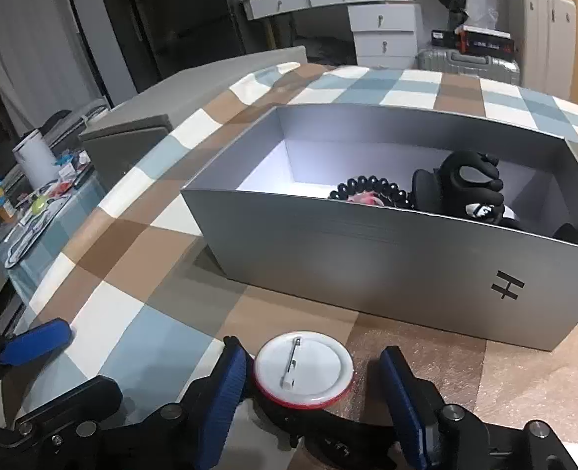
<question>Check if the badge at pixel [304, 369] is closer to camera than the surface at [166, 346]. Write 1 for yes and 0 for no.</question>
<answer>1</answer>
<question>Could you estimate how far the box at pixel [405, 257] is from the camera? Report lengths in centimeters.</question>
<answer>10 cm.</answer>
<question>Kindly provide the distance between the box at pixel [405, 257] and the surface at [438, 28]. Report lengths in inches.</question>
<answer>77 in.</answer>
